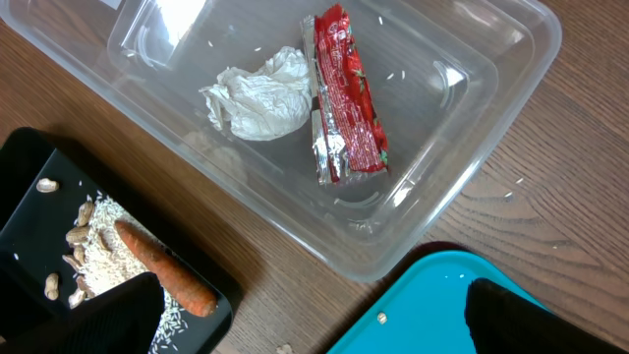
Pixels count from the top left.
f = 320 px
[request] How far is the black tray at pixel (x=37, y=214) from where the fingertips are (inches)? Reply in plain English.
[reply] The gap between the jaw tips and the black tray is about 14.9 inches.
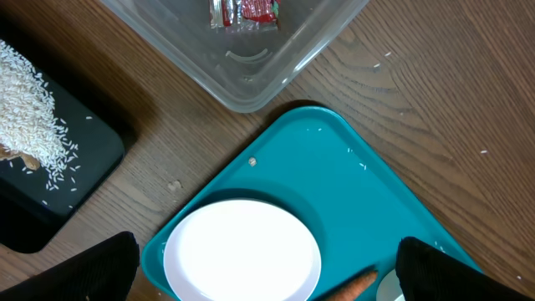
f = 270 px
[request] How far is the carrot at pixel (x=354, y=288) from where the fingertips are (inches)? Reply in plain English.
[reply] The gap between the jaw tips and the carrot at pixel (x=354, y=288) is about 12.0 inches.
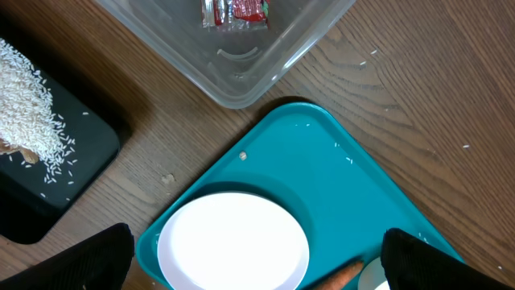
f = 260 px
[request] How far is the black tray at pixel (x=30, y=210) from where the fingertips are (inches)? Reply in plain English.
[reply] The gap between the jaw tips and the black tray at pixel (x=30, y=210) is about 14.0 inches.
